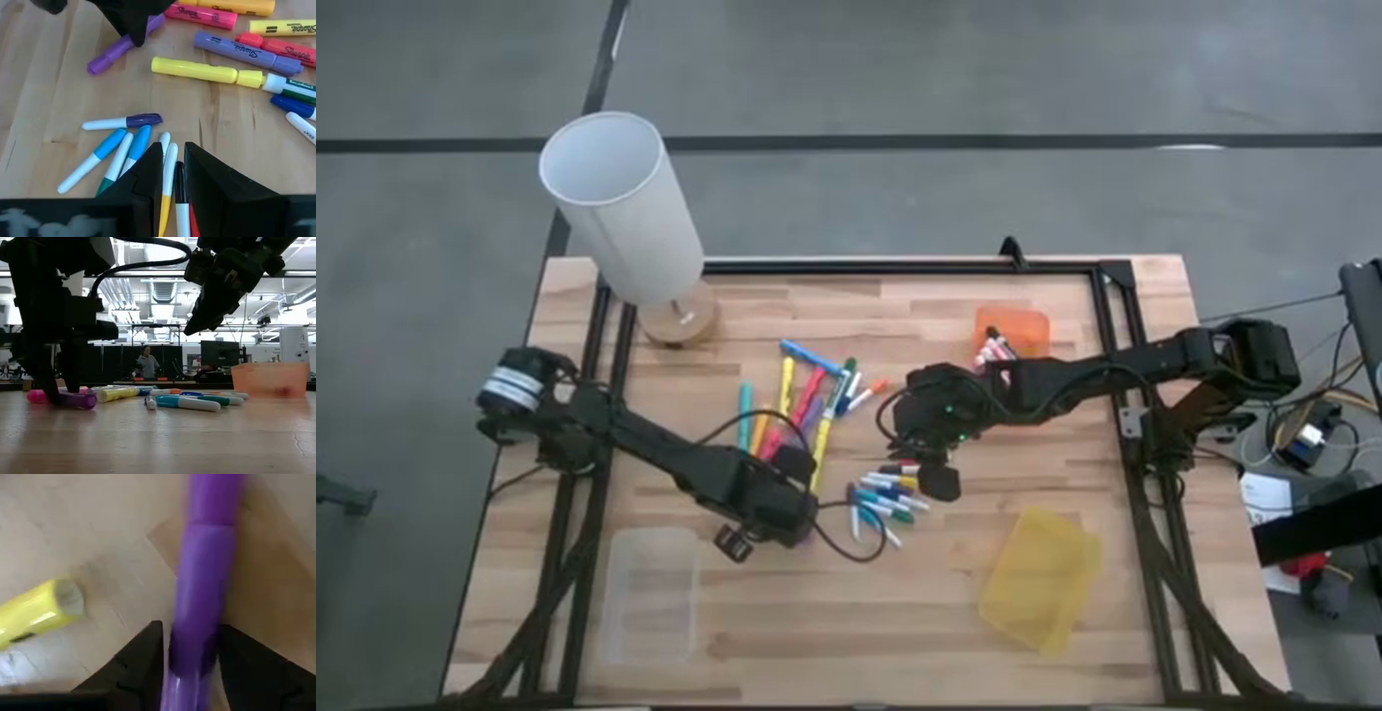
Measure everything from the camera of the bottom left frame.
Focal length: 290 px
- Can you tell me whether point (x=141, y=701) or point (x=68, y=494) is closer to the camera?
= point (x=141, y=701)
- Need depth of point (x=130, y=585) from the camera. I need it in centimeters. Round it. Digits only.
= 11
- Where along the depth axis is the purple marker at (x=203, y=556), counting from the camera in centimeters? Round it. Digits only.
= 9
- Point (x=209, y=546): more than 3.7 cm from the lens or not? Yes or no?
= Yes.
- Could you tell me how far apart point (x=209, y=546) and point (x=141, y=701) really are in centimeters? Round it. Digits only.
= 5
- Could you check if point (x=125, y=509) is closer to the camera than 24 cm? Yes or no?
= Yes.
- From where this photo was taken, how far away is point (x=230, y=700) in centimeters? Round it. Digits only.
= 9
